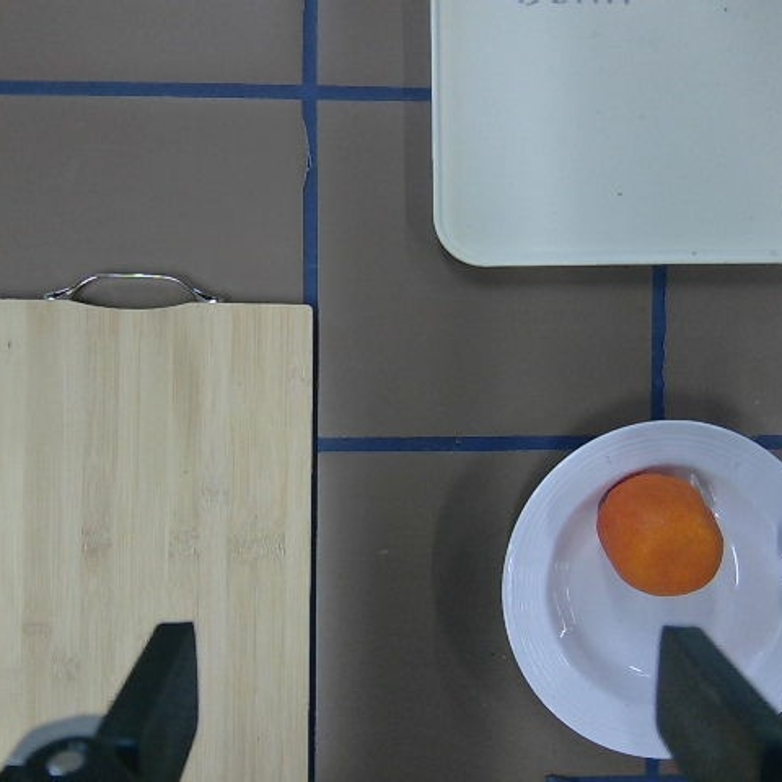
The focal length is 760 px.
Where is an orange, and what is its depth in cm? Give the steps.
Location: (662, 541)
Opposite edges: (630, 476), (688, 591)
Span in the image = √((688 - 630)² + (591 - 476)²) = 129 px
Physical span ≈ 7.7 cm
Depth = focal length × physical span / span in the image = 760 × 7.7 / 129 = 45.4 cm
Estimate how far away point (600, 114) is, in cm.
51.4
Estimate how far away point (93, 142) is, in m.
0.504
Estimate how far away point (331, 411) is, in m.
0.514
